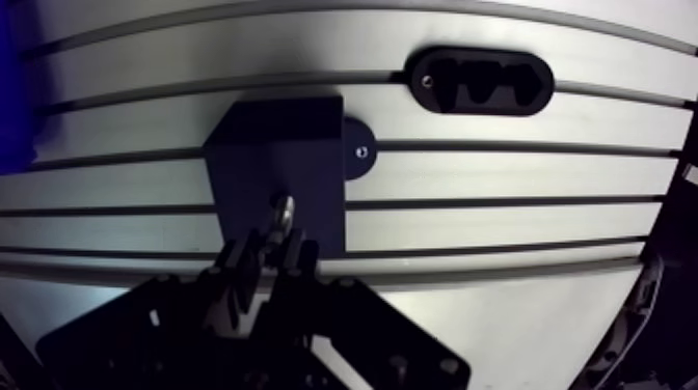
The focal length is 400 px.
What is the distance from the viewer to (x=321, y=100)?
250 mm

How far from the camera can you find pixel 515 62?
0.761ft

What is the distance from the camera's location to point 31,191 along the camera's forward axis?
292 mm

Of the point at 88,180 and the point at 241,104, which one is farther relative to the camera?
the point at 88,180

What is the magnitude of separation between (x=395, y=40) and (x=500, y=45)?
0.07 m

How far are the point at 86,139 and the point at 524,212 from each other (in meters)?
0.36

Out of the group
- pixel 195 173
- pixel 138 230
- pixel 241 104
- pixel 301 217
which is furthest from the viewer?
pixel 138 230

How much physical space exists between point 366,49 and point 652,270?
389mm

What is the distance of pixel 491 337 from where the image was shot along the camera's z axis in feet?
1.27

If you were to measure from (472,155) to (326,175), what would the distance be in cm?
12.7

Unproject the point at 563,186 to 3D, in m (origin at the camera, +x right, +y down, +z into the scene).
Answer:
(0.182, -0.016, 0.296)

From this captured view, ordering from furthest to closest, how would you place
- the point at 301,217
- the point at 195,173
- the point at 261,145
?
the point at 195,173 > the point at 301,217 > the point at 261,145

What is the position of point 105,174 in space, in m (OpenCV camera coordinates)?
(-0.198, -0.026, 0.286)

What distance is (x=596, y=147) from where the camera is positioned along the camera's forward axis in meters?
0.28

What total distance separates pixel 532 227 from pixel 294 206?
0.21 meters

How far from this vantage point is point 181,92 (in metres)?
0.26

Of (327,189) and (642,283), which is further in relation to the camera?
(642,283)

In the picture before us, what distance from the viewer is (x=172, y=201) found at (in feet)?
0.99

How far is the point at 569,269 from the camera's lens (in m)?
0.34

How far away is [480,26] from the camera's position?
229 mm

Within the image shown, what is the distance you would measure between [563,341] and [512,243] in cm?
18.3

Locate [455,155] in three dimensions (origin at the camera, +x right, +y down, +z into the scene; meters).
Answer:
(0.081, -0.037, 0.282)

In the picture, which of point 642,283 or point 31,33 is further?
point 642,283
